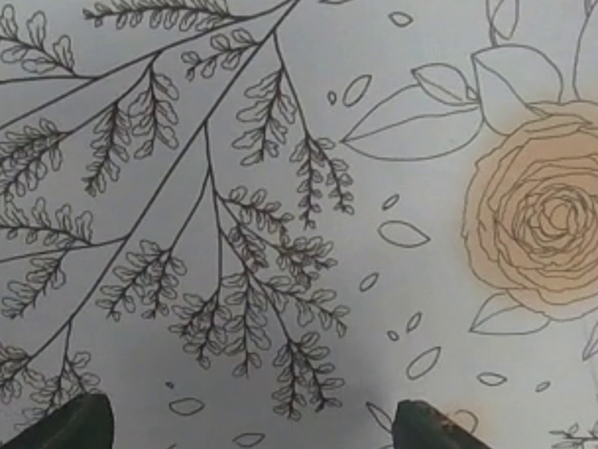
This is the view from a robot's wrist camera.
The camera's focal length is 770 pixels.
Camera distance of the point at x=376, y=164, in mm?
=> Its depth is about 148 millimeters.
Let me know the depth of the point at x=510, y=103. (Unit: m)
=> It's roughly 0.147 meters from the lens.
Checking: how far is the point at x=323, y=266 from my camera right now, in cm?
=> 15.3 centimeters from the camera.
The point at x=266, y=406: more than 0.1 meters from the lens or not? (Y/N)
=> Y
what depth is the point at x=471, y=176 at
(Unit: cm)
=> It's about 15.0 centimeters away.
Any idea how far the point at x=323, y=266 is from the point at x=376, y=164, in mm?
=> Roughly 22 millimeters.
